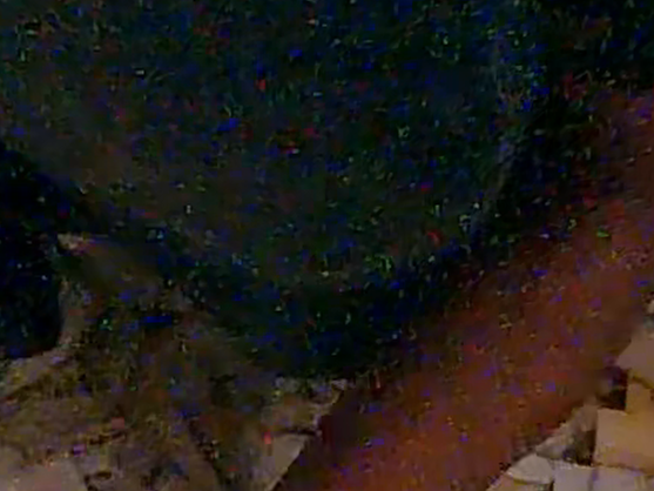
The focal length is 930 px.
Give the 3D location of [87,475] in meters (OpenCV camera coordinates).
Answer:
(-0.115, 0.111, 0.436)

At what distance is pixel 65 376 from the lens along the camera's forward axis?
1.438ft

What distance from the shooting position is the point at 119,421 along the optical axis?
1.426 feet

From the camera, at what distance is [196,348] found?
42.5 cm

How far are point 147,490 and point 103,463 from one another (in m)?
0.025

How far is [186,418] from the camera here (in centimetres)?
42.7

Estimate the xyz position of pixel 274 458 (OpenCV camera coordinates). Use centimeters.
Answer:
(-2.4, 9.7, 41.3)

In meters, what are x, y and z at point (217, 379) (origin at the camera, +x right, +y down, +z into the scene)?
(-0.051, 0.063, 0.422)

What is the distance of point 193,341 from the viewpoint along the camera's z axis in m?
0.425

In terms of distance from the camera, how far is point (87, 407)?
17.24 inches

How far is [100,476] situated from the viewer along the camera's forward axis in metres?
0.434

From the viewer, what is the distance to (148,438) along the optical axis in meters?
0.431

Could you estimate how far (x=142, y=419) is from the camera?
43.1 centimetres
